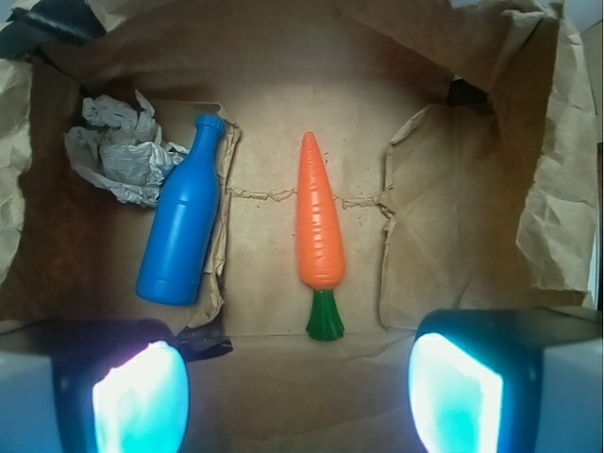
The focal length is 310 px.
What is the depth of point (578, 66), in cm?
9.5
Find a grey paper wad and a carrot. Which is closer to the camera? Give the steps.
Grey paper wad: pixel (123, 150), depth ~ 16.5 cm
Carrot: pixel (319, 214), depth ~ 19.2 cm
Depths: 16.5 < 19.2
Answer: grey paper wad
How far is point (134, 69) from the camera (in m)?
0.185
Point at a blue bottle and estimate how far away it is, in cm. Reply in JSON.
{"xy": [181, 218], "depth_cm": 17.3}
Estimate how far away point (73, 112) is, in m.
0.167
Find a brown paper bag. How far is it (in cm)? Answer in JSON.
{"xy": [557, 189], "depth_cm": 10.7}
